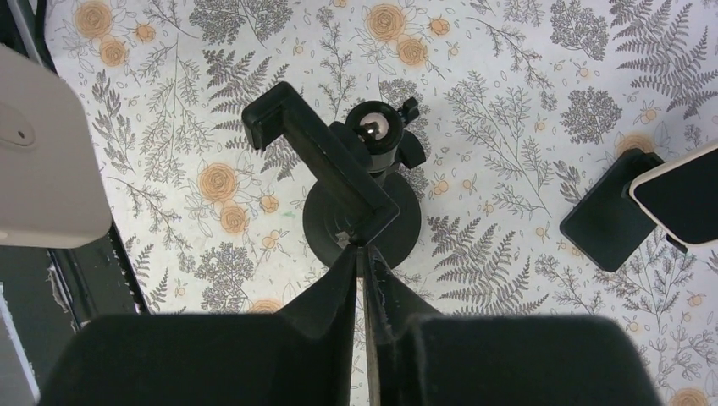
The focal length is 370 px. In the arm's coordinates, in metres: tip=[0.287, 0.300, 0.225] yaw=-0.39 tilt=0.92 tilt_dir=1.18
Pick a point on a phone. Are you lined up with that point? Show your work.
Phone: pixel (674, 190)
Spot straight below the gripper: (363, 235)
Error right in the image: about 0.245 m
Error up in the image: about 0.036 m
Image right, in the arm's axes = (cos(yaw), sin(yaw)) = (cos(-0.39), sin(-0.39)) = (0.925, -0.380)
Image up, in the arm's axes = (-sin(yaw), cos(yaw)) = (0.380, 0.925)
Move = error right * image right + error up * image up = 0.245 * (0.925, -0.380) + 0.036 * (0.380, 0.925) = (0.240, -0.060) m
New position = tip + move = (0.287, 0.300) + (0.240, -0.060) = (0.527, 0.240) m
Length of the move = sqrt(0.240^2 + (-0.060)^2) = 0.247 m
Lined up (within 0.02 m)? 0.247 >= 0.02, so no
